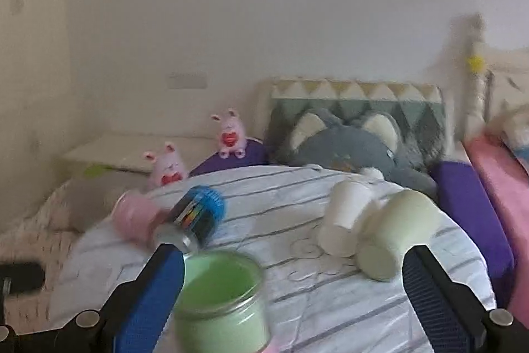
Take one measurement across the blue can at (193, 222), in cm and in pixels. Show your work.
Actual size ≈ 5.8 cm
Edges: (174, 207), (210, 236)
Size in the image = sqrt((210 - 174)^2 + (236 - 207)^2) = 46 px
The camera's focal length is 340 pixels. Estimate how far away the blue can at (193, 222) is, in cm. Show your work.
Depth = focal length * actual size / size in the image = 340 * 5.8 / 46 = 42.9 cm
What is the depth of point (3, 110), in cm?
137.3
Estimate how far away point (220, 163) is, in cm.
109.2
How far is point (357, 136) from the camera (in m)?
1.097
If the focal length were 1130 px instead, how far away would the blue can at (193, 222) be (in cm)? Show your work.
Depth = focal length * actual size / size in the image = 1130 * 5.8 / 46 = 142.5 cm
